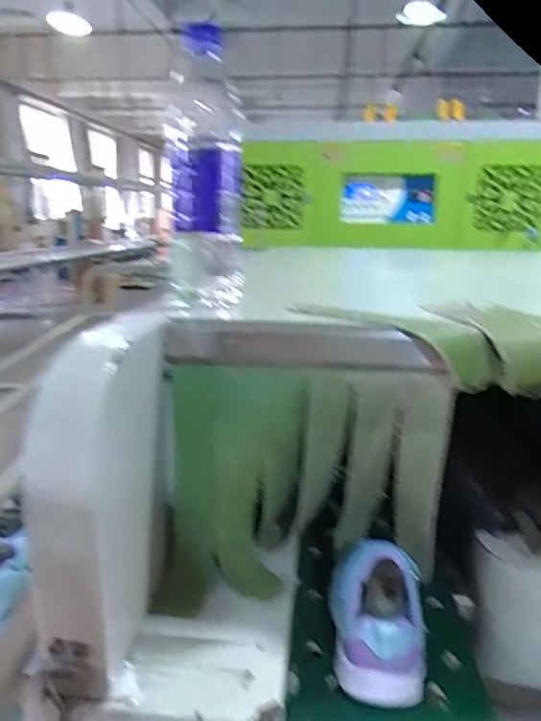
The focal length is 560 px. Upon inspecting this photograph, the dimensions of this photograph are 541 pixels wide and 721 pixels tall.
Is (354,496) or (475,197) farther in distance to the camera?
(475,197)

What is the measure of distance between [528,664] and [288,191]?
1.560m

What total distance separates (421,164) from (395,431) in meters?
1.534

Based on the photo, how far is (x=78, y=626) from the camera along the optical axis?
0.320m

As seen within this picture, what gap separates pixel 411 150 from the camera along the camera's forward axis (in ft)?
5.680

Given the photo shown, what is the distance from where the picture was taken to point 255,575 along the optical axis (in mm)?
443

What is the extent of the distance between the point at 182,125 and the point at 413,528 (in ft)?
1.308

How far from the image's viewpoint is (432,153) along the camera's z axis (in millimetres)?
1742

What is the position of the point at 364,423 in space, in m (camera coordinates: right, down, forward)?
(0.073, 0.048, 0.431)

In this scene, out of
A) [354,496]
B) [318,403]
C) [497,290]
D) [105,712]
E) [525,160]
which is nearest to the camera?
[105,712]

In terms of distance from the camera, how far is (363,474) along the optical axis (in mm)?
456

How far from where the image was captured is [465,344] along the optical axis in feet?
1.305

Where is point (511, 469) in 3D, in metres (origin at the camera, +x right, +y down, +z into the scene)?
(0.283, 0.128, 0.657)

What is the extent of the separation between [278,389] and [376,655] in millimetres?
193

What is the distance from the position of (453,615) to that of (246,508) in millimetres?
216

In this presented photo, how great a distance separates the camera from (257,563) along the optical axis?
0.449 m

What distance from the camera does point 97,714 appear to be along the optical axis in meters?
0.325

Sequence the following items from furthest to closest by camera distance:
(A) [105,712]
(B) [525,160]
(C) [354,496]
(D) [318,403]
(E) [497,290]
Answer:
(B) [525,160]
(E) [497,290]
(C) [354,496]
(D) [318,403]
(A) [105,712]

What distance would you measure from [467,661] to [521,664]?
8.6 cm

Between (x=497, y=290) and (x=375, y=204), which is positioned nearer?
(x=497, y=290)

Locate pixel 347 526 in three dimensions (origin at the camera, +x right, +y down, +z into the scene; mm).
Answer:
(68, 146, 492)

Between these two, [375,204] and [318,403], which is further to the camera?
[375,204]

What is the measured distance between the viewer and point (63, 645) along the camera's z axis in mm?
319
